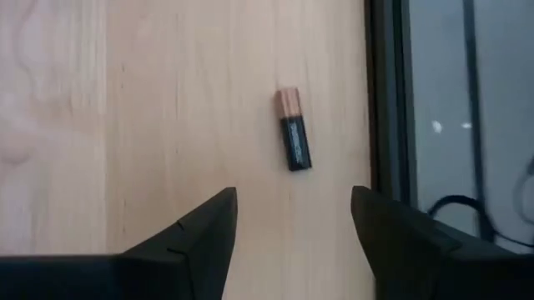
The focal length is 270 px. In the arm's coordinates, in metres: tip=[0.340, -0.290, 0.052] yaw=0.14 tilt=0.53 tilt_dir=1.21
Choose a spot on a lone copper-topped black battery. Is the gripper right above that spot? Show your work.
Lone copper-topped black battery: at (294, 140)
Going straight down, the gripper lands at: (262, 191)
Gap right in the picture ≈ 0.015 m
Gap up in the picture ≈ 0.029 m
Picture right, in the arm's axes = (cos(yaw), sin(yaw)) = (cos(0.14), sin(0.14)) = (0.990, 0.140)
Picture up, in the arm's axes = (-sin(yaw), cos(yaw)) = (-0.140, 0.990)
Move = gap right × picture right + gap up × picture up = 0.015 × (0.990, 0.140) + 0.029 × (-0.140, 0.990) = (0.011, 0.031) m
New position = tip + move = (0.340, -0.290) + (0.011, 0.031) = (0.351, -0.259) m
Length of the move = √(0.011² + 0.031²) = 0.033 m
Lined up (within 0.02 m)? 0.033 ≥ 0.02, so no
